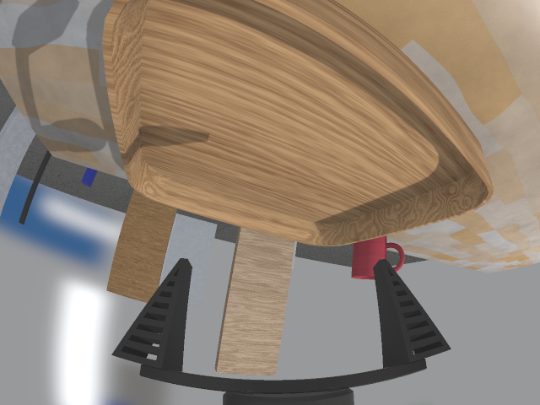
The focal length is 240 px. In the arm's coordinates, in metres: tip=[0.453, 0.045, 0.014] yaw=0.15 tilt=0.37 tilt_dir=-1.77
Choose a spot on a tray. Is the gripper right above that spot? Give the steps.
Tray: at (284, 120)
Where the gripper would land: (303, 112)
Gap right in the image ≈ -0.013 m
Gap up in the image ≈ -0.011 m
Image right, in the arm's axes = (cos(yaw), sin(yaw)) = (cos(0.15), sin(0.15)) = (0.989, 0.149)
Image up, in the arm's axes = (-sin(yaw), cos(yaw)) = (-0.149, 0.989)
Move = gap right · image right + gap up · image up = -0.013 · (0.989, 0.149) + (-0.011) · (-0.149, 0.989) = (-0.011, -0.013) m
Goal = tip + move = (0.453, 0.045) + (-0.011, -0.013) = (0.442, 0.032) m
Length of the move = √((-0.011)² + (-0.013)²) = 0.017 m
Lined up (within 0.02 m)? 0.017 < 0.02, so yes
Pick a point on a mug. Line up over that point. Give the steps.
Mug: at (370, 256)
Where the gripper would land: (303, 112)
Gap right in the image ≈ 0.168 m
Gap up in the image ≈ -0.269 m
Image right, in the arm's axes = (cos(yaw), sin(yaw)) = (cos(0.15), sin(0.15)) = (0.989, 0.149)
Image up, in the arm's axes = (-sin(yaw), cos(yaw)) = (-0.149, 0.989)
Move = gap right · image right + gap up · image up = 0.168 · (0.989, 0.149) + (-0.269) · (-0.149, 0.989) = (0.206, -0.241) m
Goal = tip + move = (0.453, 0.045) + (0.206, -0.241) = (0.659, -0.196) m
Length of the move = √(0.206² + (-0.241)²) = 0.317 m
Lined up to begin with (within 0.02 m)? 0.317 ≥ 0.02, so no
